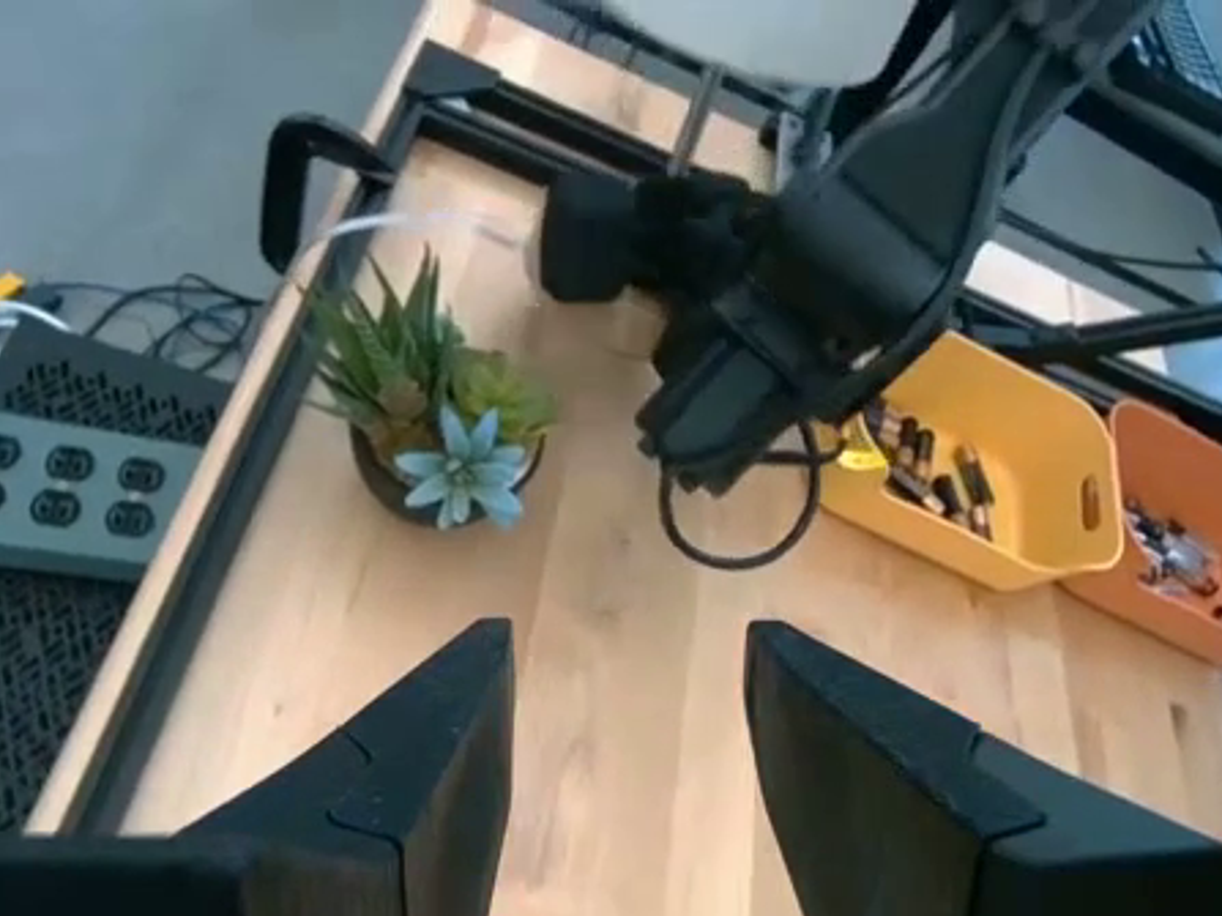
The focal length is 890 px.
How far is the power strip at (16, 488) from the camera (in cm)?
68.6
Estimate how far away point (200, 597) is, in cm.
41.9
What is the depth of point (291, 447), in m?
0.484
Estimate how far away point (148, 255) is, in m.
1.502
